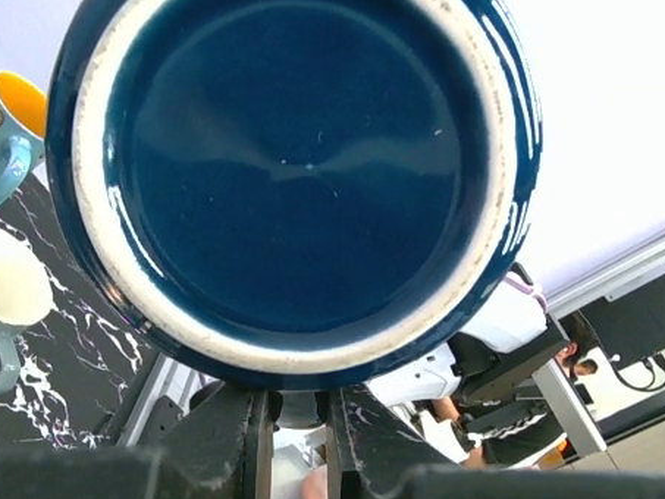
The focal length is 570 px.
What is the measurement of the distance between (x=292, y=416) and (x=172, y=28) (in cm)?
8.1

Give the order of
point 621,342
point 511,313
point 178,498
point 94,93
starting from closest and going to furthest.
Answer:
point 178,498
point 94,93
point 511,313
point 621,342

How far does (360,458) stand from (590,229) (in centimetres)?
81.5

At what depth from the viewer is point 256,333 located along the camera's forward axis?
0.334ft

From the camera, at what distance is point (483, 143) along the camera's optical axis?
3.67 inches

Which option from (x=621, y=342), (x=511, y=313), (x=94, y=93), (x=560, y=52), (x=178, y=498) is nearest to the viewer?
(x=178, y=498)

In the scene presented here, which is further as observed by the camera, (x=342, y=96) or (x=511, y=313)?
(x=511, y=313)

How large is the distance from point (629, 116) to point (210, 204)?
2.543ft

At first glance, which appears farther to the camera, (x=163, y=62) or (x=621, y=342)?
(x=621, y=342)

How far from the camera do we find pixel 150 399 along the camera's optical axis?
633 millimetres

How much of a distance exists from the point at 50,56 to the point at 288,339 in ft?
2.385

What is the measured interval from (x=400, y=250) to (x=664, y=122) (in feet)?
2.570

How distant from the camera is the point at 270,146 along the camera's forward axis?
0.320 ft

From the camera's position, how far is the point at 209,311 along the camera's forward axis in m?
0.101

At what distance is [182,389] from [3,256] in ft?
1.126

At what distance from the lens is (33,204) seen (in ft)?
2.144

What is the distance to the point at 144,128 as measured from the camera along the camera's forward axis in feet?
0.309

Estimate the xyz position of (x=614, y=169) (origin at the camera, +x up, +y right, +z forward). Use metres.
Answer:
(0.105, 0.372, 0.774)

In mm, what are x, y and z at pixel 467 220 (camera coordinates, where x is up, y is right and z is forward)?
(5, 23, 97)

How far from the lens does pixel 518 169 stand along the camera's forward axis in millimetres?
93

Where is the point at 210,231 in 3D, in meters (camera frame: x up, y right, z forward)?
(0.003, -0.021, 0.099)

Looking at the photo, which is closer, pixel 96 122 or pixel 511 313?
pixel 96 122

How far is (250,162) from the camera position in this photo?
0.098 meters
